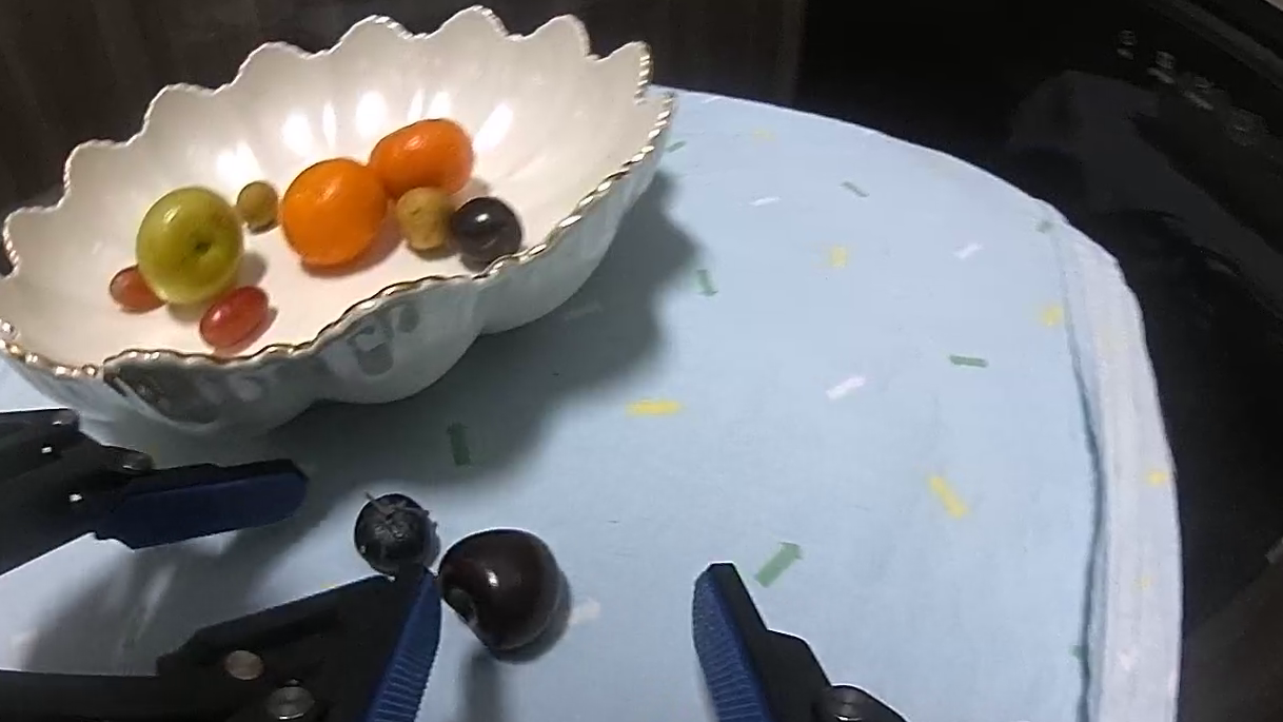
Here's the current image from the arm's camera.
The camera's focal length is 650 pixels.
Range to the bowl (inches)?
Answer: The camera is 10.5 inches from the bowl.
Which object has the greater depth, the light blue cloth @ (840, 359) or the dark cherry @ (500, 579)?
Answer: That would be the light blue cloth.
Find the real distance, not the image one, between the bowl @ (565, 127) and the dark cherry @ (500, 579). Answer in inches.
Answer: Roughly 8.1 inches in a straight line.
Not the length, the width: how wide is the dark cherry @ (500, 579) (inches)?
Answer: roughly 1.0 inches
